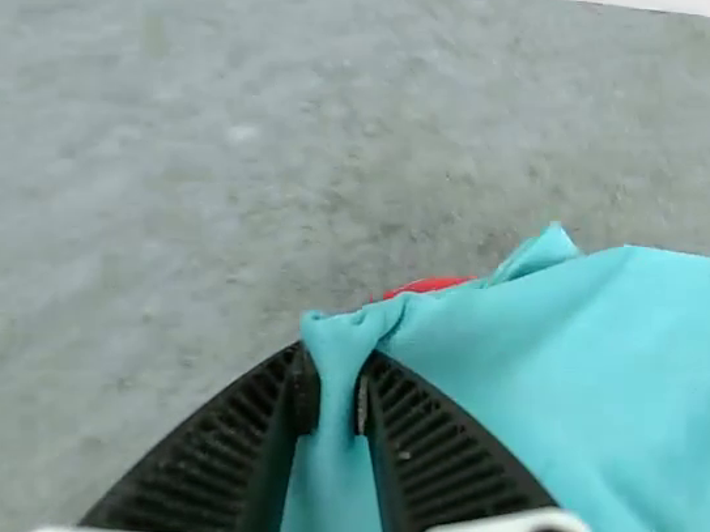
(1) How far from the camera would you say the spot at pixel x=421, y=255 is? Round it.
Solution: 30 cm, roughly.
(2) Okay, the spot at pixel x=577, y=147 versus the spot at pixel x=209, y=133: which one's closer to the camera?
Solution: Going with the spot at pixel x=209, y=133.
(3) What's the camera depth reading for the spot at pixel x=171, y=489? Round it.
Solution: It's 8 cm away.
(4) What's the z-distance of the spot at pixel x=161, y=293 from the camera? Round it.
Solution: It's 25 cm away.
(5) Depth order question: does the spot at pixel x=195, y=309 come after the spot at pixel x=441, y=175 going away from the camera?
Solution: no
(6) Give me the direct distance from the spot at pixel x=161, y=293 to the spot at pixel x=209, y=133. Round it.
Solution: It comes to 9 cm.
